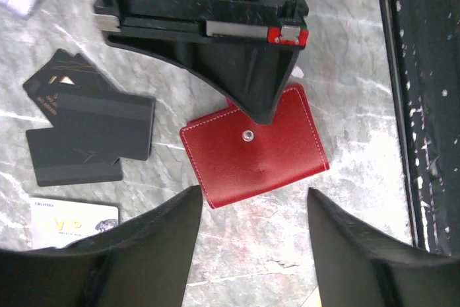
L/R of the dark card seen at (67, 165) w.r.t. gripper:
left
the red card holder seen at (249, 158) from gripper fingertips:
8.6 centimeters
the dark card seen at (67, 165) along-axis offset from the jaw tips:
7.8 centimeters
